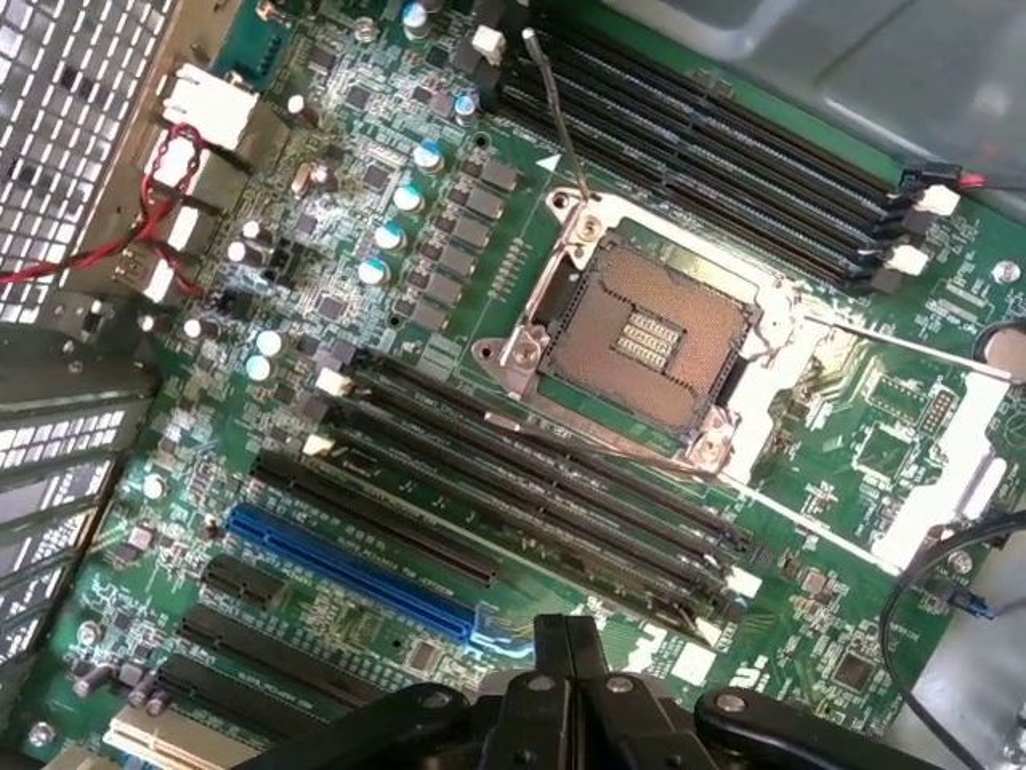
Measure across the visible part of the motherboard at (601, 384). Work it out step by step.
Physical size ~ 25.9 cm
Opposite edges: (164, 384), (1015, 384)
Apparent size = 1015 - 164 = 851 px
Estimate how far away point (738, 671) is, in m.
0.225
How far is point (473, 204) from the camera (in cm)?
20.6
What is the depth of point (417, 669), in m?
0.225
